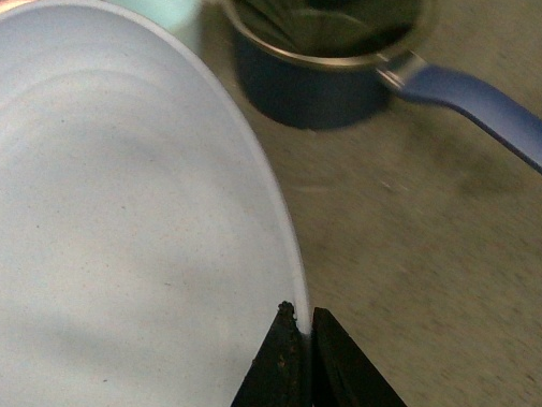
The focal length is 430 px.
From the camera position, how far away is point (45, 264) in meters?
0.152

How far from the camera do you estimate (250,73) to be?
1.245 feet

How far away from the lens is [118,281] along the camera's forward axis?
0.136m

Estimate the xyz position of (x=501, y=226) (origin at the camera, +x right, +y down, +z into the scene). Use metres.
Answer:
(0.200, 0.020, 0.375)

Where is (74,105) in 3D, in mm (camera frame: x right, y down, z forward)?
(-71, -35, 153)

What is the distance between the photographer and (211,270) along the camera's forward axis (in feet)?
0.403

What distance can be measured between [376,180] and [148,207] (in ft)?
0.971

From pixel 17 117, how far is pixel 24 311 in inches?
2.95

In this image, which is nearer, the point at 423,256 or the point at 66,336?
the point at 66,336

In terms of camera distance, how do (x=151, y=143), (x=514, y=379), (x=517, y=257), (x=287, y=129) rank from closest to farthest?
(x=151, y=143) < (x=514, y=379) < (x=517, y=257) < (x=287, y=129)

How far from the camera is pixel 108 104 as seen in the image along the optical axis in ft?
0.478

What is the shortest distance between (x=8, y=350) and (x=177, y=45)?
0.129 meters

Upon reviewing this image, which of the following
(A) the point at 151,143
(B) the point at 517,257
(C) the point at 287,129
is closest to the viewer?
(A) the point at 151,143

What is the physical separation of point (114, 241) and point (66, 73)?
63 mm

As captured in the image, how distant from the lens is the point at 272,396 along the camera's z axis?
0.070 m

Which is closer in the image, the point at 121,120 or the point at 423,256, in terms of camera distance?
the point at 121,120

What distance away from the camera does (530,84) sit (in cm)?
44.2

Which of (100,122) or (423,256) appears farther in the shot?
(423,256)

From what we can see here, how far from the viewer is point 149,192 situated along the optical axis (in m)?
0.137

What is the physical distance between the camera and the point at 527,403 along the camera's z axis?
0.298 meters

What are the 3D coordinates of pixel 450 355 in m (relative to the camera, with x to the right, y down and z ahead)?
(0.134, 0.114, 0.317)

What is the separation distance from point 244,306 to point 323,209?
10.90 inches

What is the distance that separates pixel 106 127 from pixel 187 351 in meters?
0.081
